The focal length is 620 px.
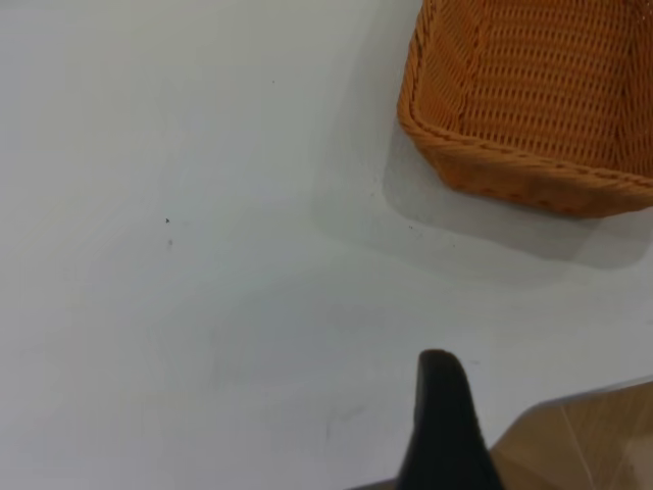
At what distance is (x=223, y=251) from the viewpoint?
1.574ft

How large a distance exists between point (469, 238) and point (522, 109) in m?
0.122

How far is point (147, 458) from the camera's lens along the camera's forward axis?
1.356 feet

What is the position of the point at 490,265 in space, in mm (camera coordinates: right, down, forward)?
(115, 10, 461)

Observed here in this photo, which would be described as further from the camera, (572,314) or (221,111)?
(221,111)

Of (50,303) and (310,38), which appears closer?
(50,303)

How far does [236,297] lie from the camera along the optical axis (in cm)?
46.1

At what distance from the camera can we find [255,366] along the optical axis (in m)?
0.436

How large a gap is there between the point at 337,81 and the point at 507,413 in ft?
1.024

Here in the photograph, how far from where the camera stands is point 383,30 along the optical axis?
1.885ft

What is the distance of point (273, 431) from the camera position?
0.416 meters

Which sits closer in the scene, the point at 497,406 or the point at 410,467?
the point at 410,467

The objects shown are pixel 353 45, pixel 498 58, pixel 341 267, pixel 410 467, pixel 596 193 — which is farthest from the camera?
pixel 353 45

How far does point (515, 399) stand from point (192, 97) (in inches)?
14.35

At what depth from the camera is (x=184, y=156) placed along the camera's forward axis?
0.523 metres

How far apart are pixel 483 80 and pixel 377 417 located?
288 millimetres

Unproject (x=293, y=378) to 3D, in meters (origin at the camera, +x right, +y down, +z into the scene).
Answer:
(-0.028, 0.087, 0.431)

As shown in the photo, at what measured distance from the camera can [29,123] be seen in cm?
55.0

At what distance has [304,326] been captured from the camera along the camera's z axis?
44.8cm

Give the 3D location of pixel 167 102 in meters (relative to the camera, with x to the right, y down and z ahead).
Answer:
(-0.145, -0.131, 0.550)

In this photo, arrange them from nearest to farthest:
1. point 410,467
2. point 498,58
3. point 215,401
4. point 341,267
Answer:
point 410,467 < point 215,401 < point 341,267 < point 498,58

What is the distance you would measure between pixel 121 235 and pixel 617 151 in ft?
1.271

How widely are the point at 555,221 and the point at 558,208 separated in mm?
16
